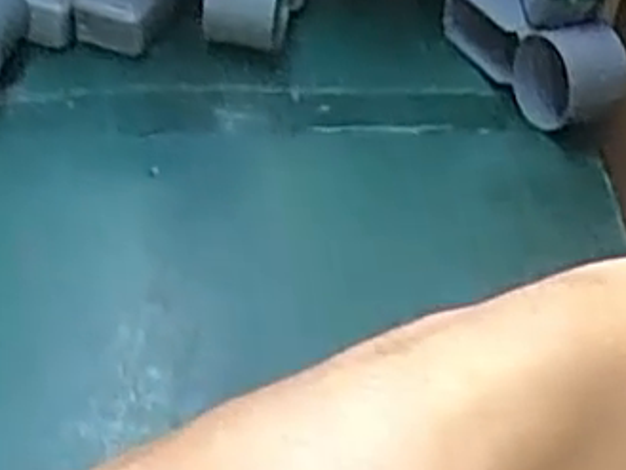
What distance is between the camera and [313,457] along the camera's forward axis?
0.185m

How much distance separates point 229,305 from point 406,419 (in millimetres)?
243

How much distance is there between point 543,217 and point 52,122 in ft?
0.647

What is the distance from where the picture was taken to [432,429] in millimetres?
188

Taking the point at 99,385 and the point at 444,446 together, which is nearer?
the point at 444,446

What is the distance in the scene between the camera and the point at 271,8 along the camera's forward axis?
53.0 centimetres

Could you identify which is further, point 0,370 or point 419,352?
point 0,370

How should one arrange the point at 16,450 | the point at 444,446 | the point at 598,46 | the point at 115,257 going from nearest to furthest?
the point at 444,446 → the point at 16,450 → the point at 115,257 → the point at 598,46

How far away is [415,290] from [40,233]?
0.137m

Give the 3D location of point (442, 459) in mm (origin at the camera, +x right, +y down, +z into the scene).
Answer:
(19, 34, 187)

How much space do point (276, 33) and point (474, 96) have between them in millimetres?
91

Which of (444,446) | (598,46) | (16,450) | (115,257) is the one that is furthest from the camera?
(598,46)

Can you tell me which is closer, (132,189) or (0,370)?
(0,370)

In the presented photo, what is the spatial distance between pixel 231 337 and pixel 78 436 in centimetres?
6.3

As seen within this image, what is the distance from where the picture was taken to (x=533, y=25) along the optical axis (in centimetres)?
49.8

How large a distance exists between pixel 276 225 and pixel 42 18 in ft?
0.476

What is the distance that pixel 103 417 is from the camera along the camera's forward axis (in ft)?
1.271

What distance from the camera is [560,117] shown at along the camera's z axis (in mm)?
490

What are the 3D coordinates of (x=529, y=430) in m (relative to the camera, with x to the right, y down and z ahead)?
(0.034, 0.031, 0.197)

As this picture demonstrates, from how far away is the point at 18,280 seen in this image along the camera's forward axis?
430 mm

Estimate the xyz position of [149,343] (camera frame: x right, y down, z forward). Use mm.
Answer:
(-54, 36, 411)

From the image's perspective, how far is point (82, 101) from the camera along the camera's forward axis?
50.3 cm

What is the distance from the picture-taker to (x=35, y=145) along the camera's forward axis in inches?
18.87
